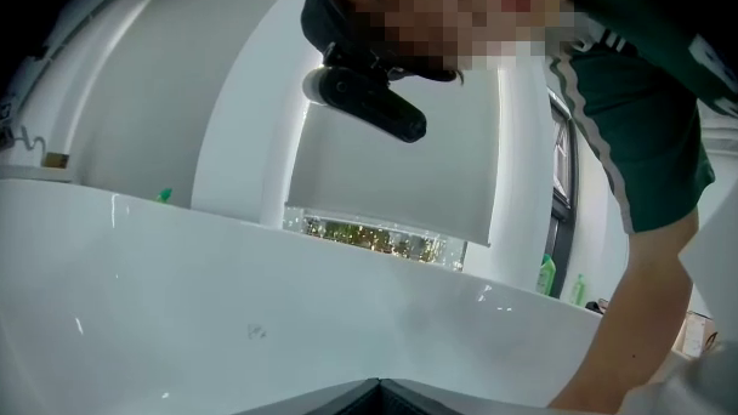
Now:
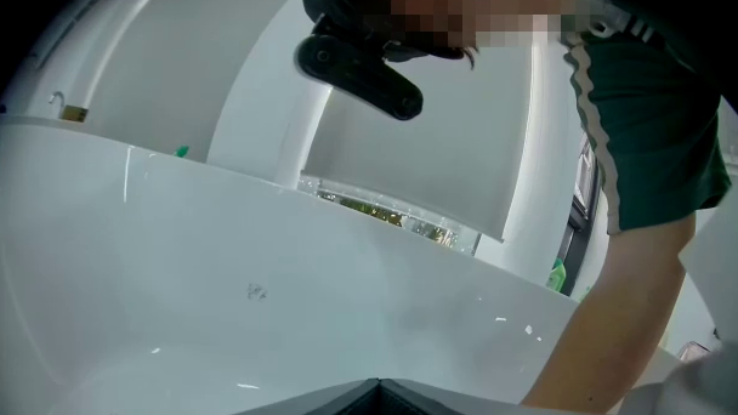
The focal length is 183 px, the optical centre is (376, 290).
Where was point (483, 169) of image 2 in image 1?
[462, 178]
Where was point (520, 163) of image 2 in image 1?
[497, 166]
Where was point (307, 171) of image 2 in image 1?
[291, 203]
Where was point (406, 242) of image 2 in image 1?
[396, 267]
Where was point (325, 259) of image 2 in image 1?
[321, 292]
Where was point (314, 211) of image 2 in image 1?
[305, 248]
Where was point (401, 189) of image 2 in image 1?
[385, 209]
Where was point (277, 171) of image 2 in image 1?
[262, 206]
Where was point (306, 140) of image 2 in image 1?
[287, 171]
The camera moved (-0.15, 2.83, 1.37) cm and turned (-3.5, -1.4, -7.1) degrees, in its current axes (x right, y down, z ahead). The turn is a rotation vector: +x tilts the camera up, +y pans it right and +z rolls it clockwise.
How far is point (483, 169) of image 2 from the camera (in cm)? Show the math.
In image 1: (462, 178)
Lens distortion: too large to triangulate
Depth by eye ≈ 54.4 cm
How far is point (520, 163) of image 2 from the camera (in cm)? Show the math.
In image 1: (497, 166)
Lens distortion: too large to triangulate
Depth by eye ≈ 54.5 cm
